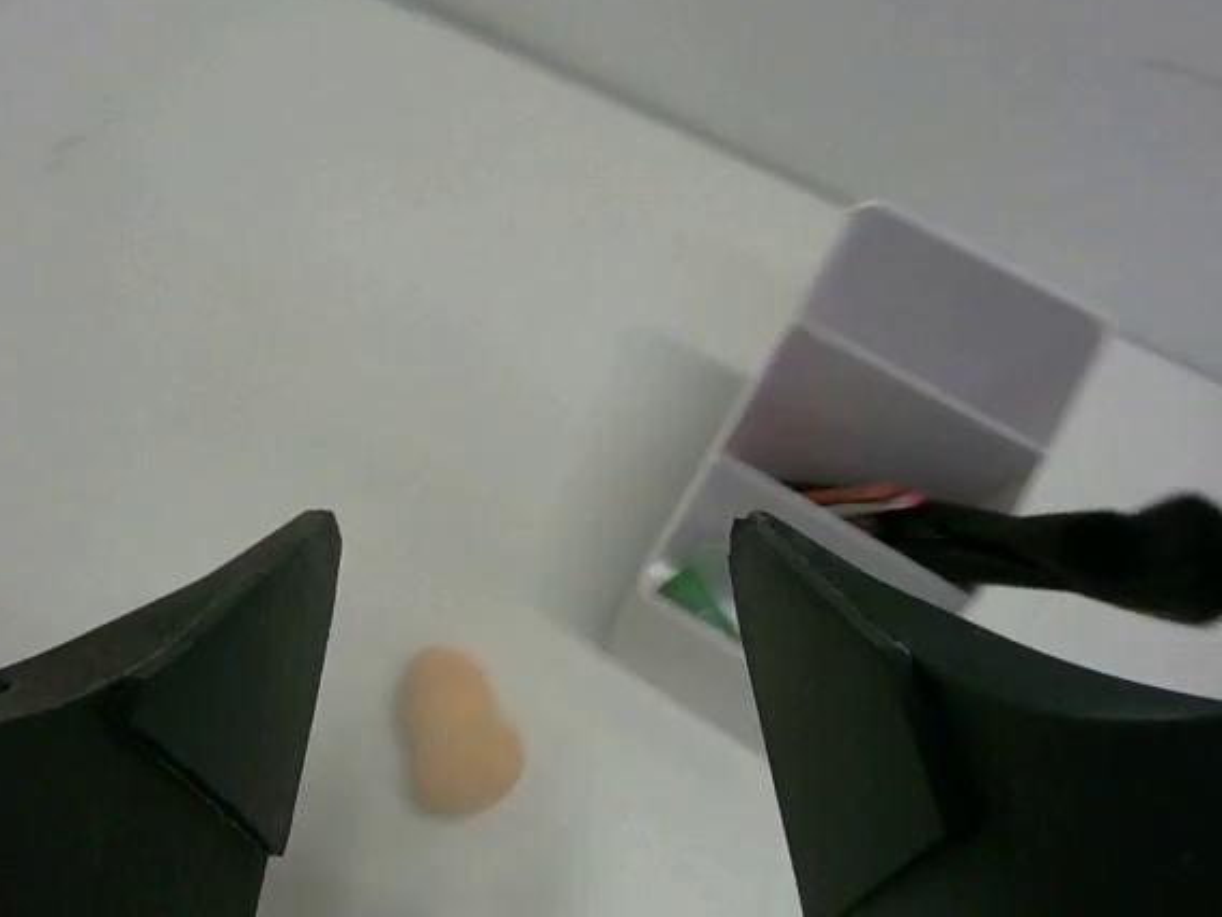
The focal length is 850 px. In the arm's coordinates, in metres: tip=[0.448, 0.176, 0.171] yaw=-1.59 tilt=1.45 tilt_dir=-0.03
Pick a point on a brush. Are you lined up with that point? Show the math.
Brush: at (1106, 547)
Where the gripper would land, going straight down: (475, 742)
Error right in the image ≈ 0.161 m
Error up in the image ≈ 0.029 m
Image right, in the arm's axes = (cos(yaw), sin(yaw)) = (cos(-1.59), sin(-1.59)) = (-0.019, -1.000)
Image up, in the arm's axes = (-sin(yaw), cos(yaw)) = (1.000, -0.019)
Move = error right * image right + error up * image up = 0.161 * (-0.019, -1.000) + 0.029 * (1.000, -0.019) = (0.026, -0.162) m
Target = tip + move = (0.448, 0.176) + (0.026, -0.162) = (0.474, 0.014) m
Distance to move = sqrt(0.026^2 + (-0.162)^2) = 0.164 m
Lined up (within 0.02 m)? 0.164 >= 0.02, so no
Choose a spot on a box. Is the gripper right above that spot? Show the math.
Box: at (878, 422)
Where the gripper would land, going straight down: (475, 742)
Error right in the image ≈ 0.134 m
Error up in the image ≈ 0.098 m
Image right, in the arm's axes = (cos(yaw), sin(yaw)) = (cos(-1.59), sin(-1.59)) = (-0.019, -1.000)
Image up, in the arm's axes = (-sin(yaw), cos(yaw)) = (1.000, -0.019)
Move = error right * image right + error up * image up = 0.134 * (-0.019, -1.000) + 0.098 * (1.000, -0.019) = (0.095, -0.136) m
Target = tip + move = (0.448, 0.176) + (0.095, -0.136) = (0.543, 0.040) m
Distance to move = sqrt(0.095^2 + (-0.136)^2) = 0.166 m
Lined up (within 0.02 m)? 0.166 >= 0.02, so no
